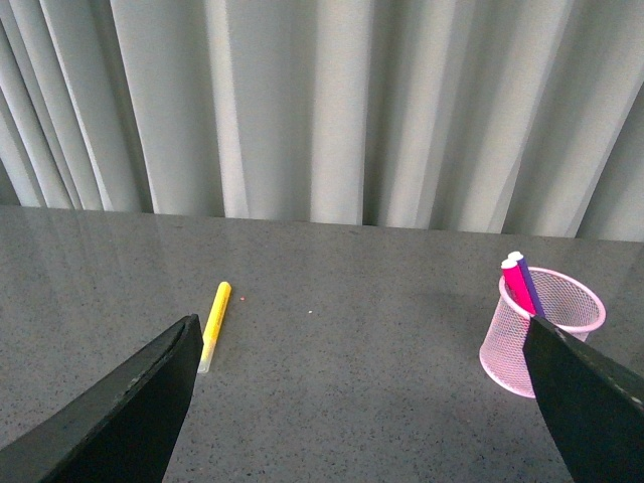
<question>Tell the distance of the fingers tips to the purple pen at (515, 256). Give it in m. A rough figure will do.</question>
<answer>0.33 meters</answer>
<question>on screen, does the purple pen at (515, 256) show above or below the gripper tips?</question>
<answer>above</answer>
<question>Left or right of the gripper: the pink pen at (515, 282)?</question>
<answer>right</answer>
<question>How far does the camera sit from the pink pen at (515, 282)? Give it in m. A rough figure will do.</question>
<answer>0.38 meters</answer>
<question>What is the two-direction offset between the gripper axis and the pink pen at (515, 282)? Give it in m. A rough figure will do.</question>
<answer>0.18 meters to the right / 0.15 meters down</answer>
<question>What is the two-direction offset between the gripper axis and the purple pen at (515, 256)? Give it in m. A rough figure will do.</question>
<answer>0.17 meters to the right / 0.13 meters down</answer>
